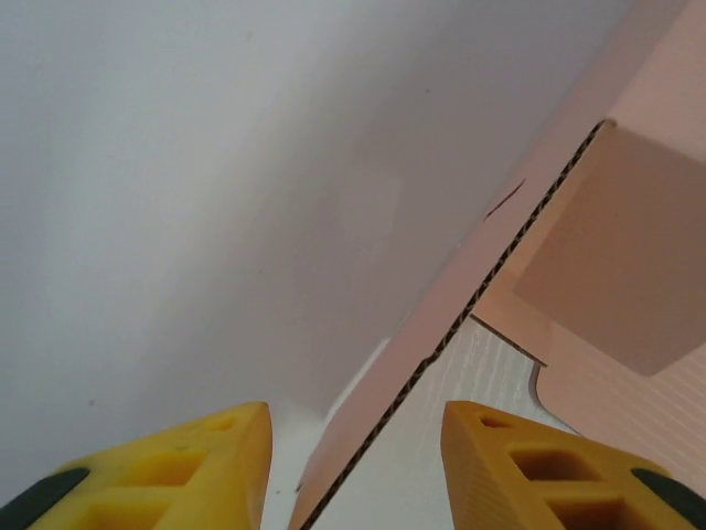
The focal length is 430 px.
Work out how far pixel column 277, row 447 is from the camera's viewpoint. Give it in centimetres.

16.0

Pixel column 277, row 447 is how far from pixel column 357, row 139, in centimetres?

12.3

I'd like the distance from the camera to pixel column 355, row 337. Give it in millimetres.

165

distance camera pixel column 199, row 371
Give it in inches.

6.4

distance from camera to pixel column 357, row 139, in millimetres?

174

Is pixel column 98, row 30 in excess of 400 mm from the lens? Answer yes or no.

No.

